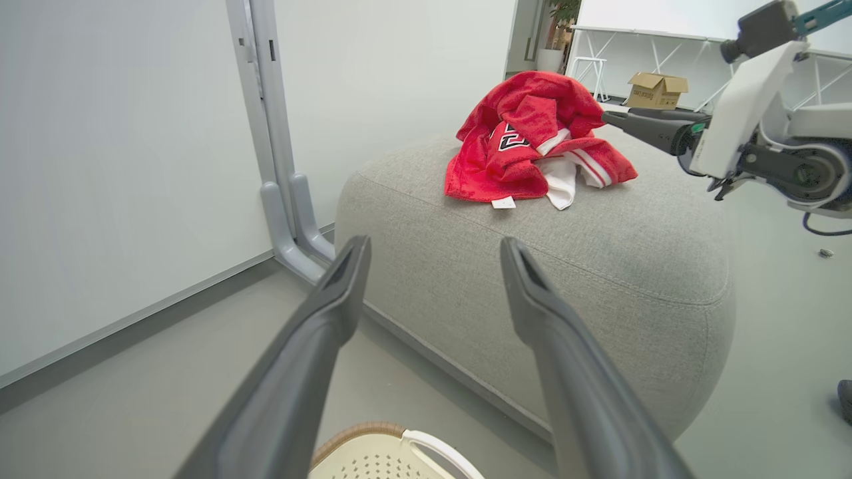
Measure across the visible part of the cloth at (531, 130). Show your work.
Actual span ≈ 15.8 cm
Endpoints: (522, 73), (542, 196)
Apparent span = sqrt((542 - 522)^2 + (196 - 73)^2) = 125 px
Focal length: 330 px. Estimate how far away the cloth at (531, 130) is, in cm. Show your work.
Distance = focal length * actual span / apparent span = 330 * 15.8 / 125 = 41.7 cm
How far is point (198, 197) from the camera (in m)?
0.576
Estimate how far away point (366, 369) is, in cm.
58.1
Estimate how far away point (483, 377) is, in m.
0.446
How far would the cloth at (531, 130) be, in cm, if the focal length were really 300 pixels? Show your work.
Distance = focal length * actual span / apparent span = 300 * 15.8 / 125 = 37.9 cm
